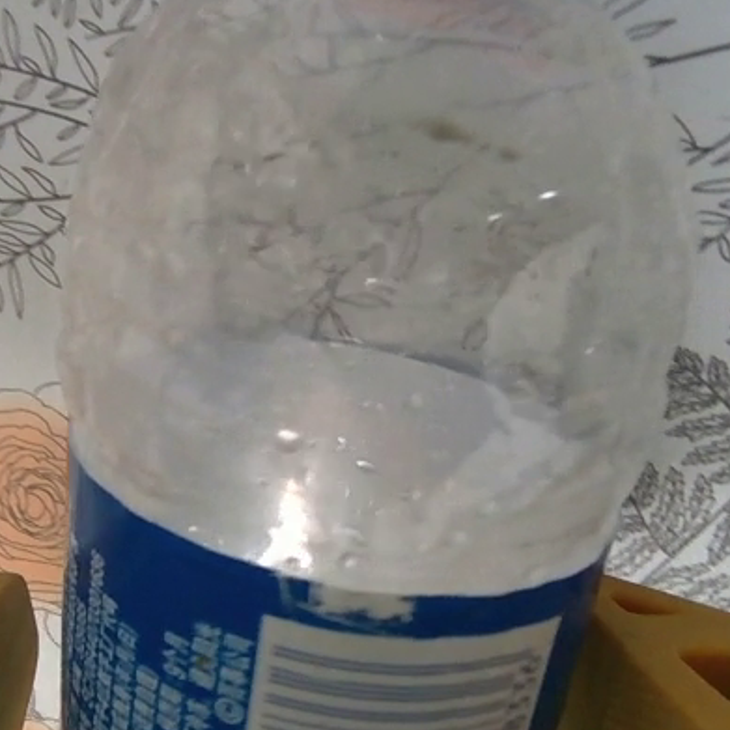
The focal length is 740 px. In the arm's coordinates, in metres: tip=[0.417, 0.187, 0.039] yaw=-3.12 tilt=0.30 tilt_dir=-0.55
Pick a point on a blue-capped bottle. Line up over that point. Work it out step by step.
Blue-capped bottle: pixel (379, 251)
Going straight down, the gripper lands at: (322, 514)
Offset right in the picture: about 0.010 m
Offset up in the picture: about 0.044 m
Picture right, in the arm's axes = (cos(yaw), sin(yaw)) = (cos(-3.12), sin(-3.12)) = (-1.000, -0.022)
Picture up, in the arm's axes = (-sin(yaw), cos(yaw)) = (0.022, -1.000)
Move = offset right * picture right + offset up * picture up = 0.010 * (-1.000, -0.022) + 0.044 * (0.022, -1.000) = (-0.009, -0.044) m
Target = tip + move = (0.417, 0.187) + (-0.009, -0.044) = (0.408, 0.143) m
Length of the move = sqrt((-0.009)^2 + (-0.044)^2) = 0.045 m
Already lined up (within 0.02 m)? 0.045 >= 0.02, so no
